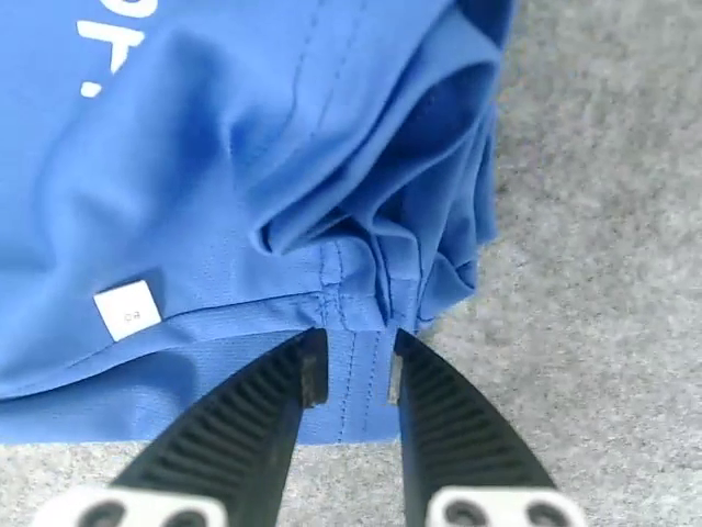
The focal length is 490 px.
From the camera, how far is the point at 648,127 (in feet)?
0.457

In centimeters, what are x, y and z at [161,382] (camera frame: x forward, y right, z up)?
(16.3, -6.5, -3.9)

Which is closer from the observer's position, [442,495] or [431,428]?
[442,495]

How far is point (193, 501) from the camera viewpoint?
0.073 m

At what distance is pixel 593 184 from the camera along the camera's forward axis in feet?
0.481

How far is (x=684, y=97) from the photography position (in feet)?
0.445

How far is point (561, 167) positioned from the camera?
144 mm

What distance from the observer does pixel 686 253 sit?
6.09 inches

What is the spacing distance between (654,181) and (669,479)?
0.126 metres

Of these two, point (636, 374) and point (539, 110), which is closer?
point (539, 110)

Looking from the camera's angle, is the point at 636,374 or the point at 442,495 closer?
the point at 442,495

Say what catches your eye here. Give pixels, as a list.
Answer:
- small white label (127, 309)

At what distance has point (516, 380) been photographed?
0.582 ft

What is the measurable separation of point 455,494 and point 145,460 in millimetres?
52

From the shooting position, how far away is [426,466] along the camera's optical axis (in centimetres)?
8.6

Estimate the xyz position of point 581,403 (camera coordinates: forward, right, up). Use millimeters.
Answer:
(181, 80, -51)

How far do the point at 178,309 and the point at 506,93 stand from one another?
0.376 ft

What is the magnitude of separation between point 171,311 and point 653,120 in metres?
0.151
